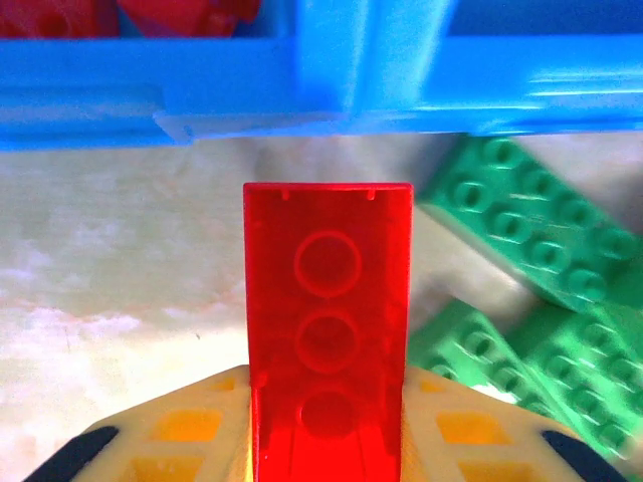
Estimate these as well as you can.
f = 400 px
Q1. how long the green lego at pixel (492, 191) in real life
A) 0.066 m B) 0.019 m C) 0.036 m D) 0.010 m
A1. A) 0.066 m

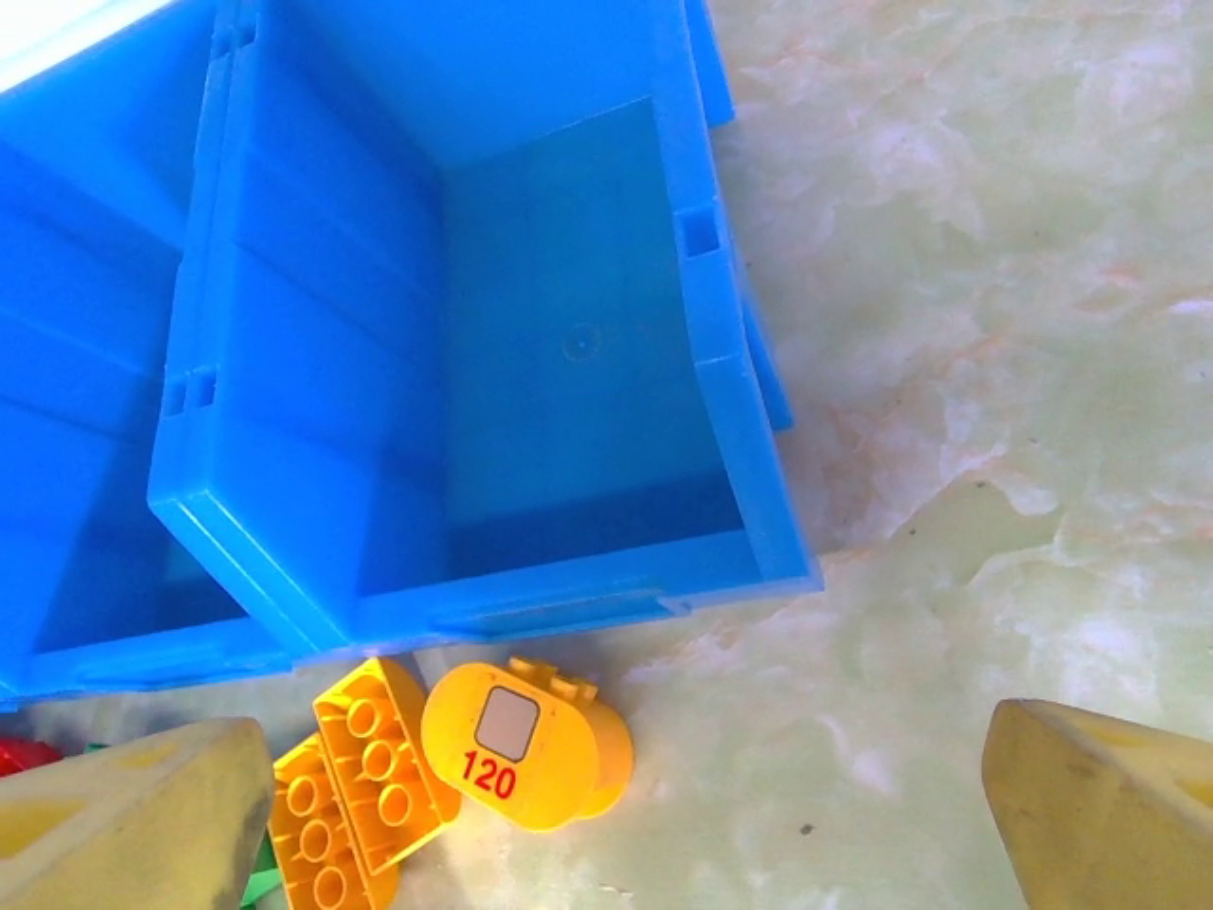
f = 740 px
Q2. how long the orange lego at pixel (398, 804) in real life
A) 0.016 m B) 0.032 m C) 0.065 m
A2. C) 0.065 m

